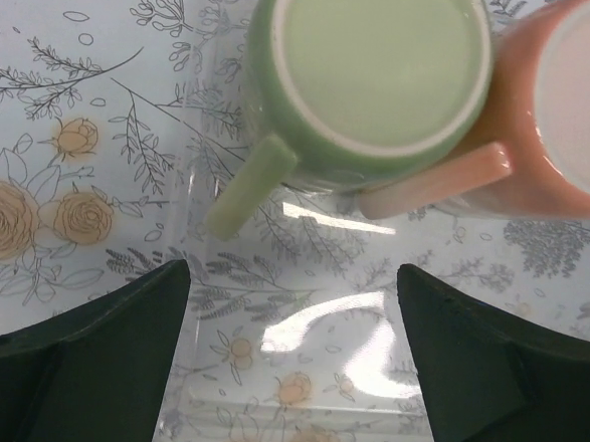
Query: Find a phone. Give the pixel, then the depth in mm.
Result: phone not found
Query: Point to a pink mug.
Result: (585, 89)
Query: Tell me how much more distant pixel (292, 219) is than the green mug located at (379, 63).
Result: 90 millimeters
